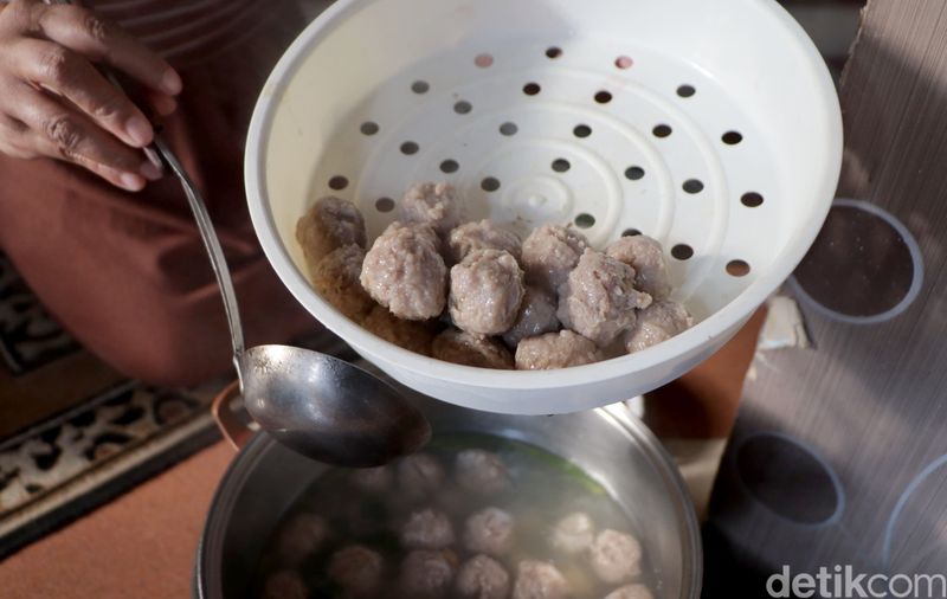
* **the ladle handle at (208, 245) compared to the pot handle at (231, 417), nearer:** ladle handle
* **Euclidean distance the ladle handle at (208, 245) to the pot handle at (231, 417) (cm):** 17.9
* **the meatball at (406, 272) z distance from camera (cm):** 52.8
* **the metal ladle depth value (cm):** 58.7
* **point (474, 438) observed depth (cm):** 76.9
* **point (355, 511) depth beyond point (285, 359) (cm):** 15.1
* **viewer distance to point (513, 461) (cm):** 76.2
